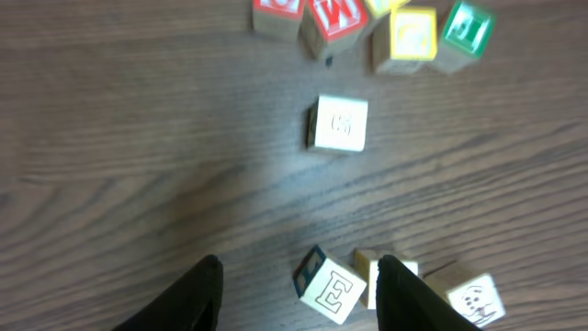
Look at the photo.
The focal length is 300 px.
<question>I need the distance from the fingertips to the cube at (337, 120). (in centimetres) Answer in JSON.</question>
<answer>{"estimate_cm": 10.6}</answer>
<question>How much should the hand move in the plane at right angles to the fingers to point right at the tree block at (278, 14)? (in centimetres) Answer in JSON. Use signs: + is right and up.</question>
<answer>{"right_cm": -0.9, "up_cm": 7.6}</answer>
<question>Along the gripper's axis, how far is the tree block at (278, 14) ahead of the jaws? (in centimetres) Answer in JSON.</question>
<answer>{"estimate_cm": 12.7}</answer>
